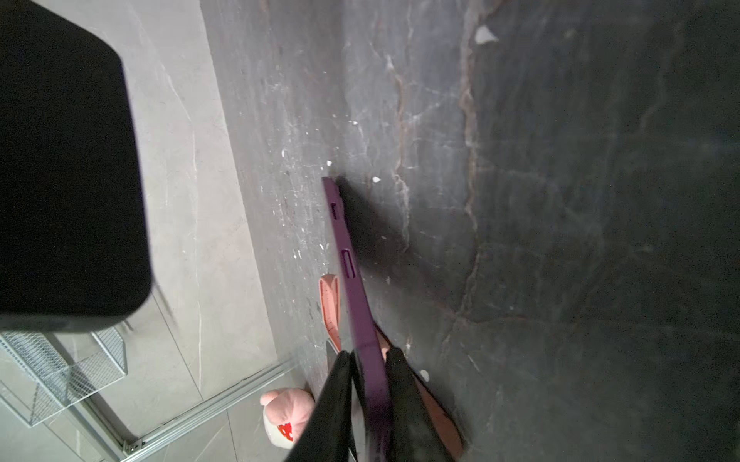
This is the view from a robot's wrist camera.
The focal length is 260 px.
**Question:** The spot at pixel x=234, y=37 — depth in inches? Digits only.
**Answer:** 11.9

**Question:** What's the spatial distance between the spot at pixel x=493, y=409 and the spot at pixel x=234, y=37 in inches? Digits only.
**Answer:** 15.7

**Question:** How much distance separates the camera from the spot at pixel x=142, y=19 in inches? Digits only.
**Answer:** 16.8

